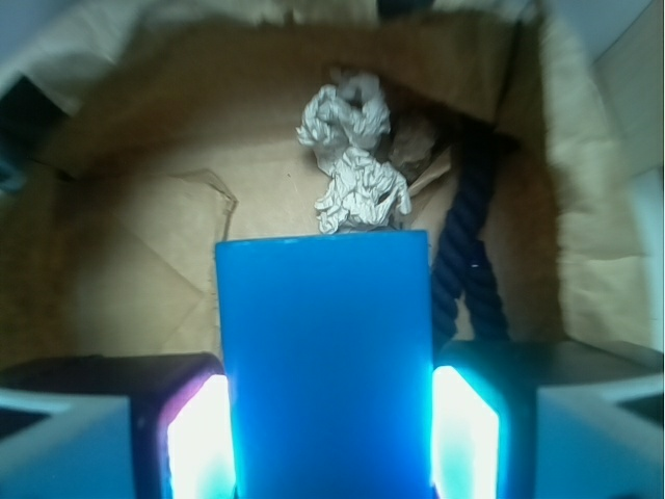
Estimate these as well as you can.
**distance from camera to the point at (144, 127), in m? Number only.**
0.184

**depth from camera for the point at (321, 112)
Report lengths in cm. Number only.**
16.0

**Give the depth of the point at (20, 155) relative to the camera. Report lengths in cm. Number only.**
11.2

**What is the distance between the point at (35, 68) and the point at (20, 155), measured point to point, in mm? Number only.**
32

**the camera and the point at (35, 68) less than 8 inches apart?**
Yes

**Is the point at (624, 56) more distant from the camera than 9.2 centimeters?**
Yes

